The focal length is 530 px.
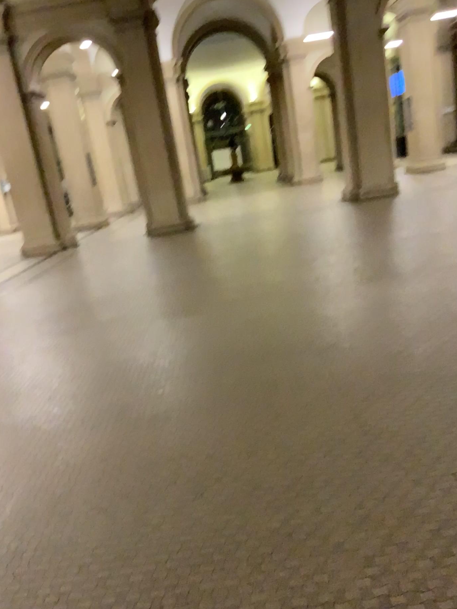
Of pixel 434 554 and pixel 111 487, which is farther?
pixel 111 487

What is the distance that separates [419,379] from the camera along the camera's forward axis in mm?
2872

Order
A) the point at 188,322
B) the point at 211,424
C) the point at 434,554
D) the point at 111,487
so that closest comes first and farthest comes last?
the point at 434,554
the point at 111,487
the point at 211,424
the point at 188,322

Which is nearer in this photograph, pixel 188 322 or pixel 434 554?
pixel 434 554

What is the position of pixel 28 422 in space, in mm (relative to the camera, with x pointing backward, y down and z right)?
(-3201, 706, -1198)

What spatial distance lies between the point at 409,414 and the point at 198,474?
1.03 metres

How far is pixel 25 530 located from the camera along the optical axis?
217cm

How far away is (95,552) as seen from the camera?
195cm

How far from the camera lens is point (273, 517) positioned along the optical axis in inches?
77.8

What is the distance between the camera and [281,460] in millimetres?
2334

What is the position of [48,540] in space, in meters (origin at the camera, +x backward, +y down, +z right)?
(-2.07, 0.91, -0.70)

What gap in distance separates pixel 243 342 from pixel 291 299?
1.03 metres

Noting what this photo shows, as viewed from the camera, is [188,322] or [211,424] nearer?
[211,424]

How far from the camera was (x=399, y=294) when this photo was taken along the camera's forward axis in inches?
175

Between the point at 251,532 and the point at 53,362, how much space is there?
2777 millimetres

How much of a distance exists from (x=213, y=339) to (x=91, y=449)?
1.58m

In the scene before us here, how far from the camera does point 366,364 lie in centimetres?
318

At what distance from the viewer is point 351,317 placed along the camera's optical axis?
4.09 metres

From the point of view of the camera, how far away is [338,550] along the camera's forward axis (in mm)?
1764

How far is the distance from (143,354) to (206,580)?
2452 mm

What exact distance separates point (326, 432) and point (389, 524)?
2.24ft

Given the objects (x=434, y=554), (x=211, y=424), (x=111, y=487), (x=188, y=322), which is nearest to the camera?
(x=434, y=554)

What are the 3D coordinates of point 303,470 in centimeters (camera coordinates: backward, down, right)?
(-223, 69, 31)
